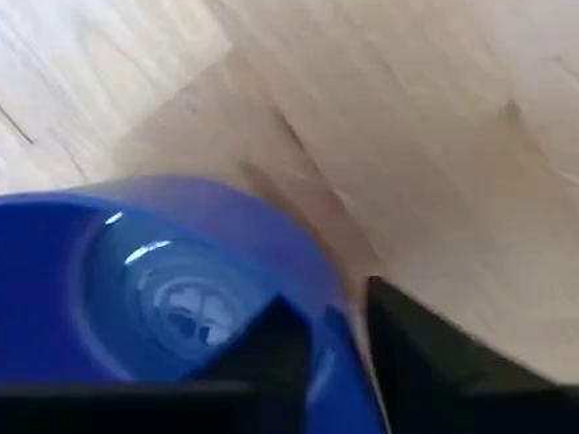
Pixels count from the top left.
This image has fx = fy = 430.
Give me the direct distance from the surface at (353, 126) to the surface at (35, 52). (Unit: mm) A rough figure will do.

82 mm.

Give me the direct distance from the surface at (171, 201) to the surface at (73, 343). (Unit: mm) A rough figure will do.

59 mm.

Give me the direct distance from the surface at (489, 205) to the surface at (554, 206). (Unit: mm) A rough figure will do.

14 mm.

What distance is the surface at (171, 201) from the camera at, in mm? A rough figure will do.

95 mm.

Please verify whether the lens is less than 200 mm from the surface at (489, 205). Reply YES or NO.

YES.

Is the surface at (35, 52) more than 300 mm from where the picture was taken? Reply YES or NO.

NO.

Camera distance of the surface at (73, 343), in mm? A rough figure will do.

122 mm.

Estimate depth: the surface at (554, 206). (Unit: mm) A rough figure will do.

97 mm.

